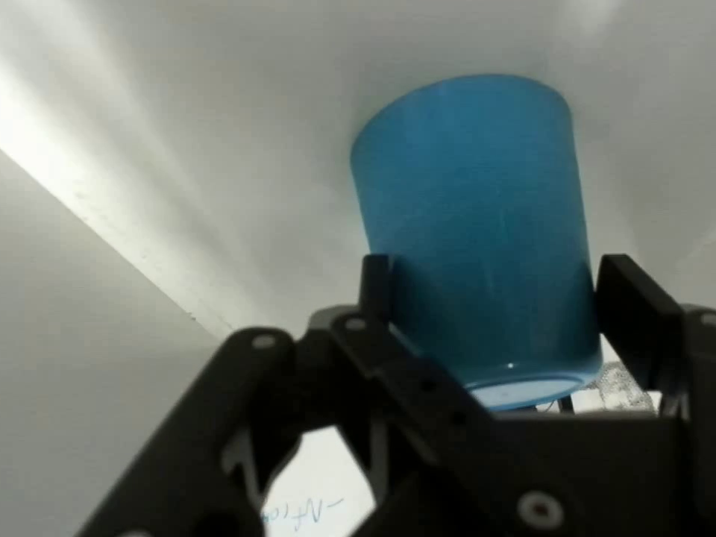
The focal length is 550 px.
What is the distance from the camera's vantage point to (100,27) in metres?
0.14

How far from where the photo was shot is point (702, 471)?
0.228 feet

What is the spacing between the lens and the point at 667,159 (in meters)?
0.20

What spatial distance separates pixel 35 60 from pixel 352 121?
83 mm

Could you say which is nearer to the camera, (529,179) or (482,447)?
(482,447)

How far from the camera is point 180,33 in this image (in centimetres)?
13.8

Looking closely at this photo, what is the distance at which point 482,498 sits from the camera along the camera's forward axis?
0.220 ft

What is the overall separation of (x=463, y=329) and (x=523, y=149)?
2.13 inches

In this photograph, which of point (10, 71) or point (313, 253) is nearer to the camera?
point (10, 71)

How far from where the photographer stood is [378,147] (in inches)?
6.57

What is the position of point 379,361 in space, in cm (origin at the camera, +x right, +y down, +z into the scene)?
(0.4, 1.7, 10.2)

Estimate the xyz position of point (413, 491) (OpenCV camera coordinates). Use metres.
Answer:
(0.008, 0.032, 0.078)

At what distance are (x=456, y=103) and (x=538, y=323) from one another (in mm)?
66

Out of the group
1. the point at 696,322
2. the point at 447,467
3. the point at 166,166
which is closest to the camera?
the point at 447,467

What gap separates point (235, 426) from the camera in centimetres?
9.2

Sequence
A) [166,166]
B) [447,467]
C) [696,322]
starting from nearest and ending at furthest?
1. [447,467]
2. [696,322]
3. [166,166]

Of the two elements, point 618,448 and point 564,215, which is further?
point 564,215

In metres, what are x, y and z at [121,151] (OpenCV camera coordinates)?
(-0.072, -0.036, 0.175)

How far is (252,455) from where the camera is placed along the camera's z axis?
0.10m

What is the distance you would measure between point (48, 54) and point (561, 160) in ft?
0.46

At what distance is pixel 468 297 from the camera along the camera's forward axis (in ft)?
0.47

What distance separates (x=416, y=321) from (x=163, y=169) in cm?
9.8
